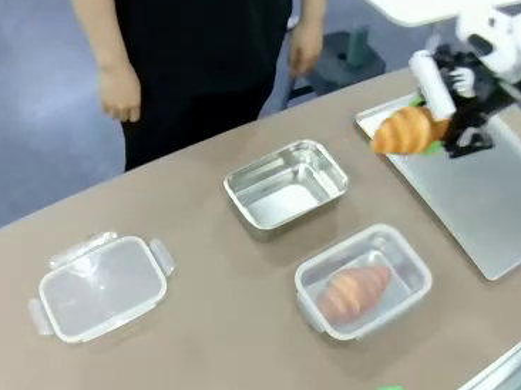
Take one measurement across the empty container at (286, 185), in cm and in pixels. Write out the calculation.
Real size: about 12.0 cm
Edges: (270, 152), (302, 216)
Apparent size = sqrt((302 - 270)^2 + (216 - 152)^2) = 72 px
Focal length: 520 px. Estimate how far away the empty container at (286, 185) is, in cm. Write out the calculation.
Distance from the camera = focal length * real size / apparent size = 520 * 12.0 / 72 = 86.7 cm
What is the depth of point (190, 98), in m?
0.968
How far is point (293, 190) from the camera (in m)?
0.883
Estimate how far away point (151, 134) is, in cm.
104.9
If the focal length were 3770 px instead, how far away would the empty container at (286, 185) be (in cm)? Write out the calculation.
Distance from the camera = focal length * real size / apparent size = 3770 * 12.0 / 72 = 628.3 cm
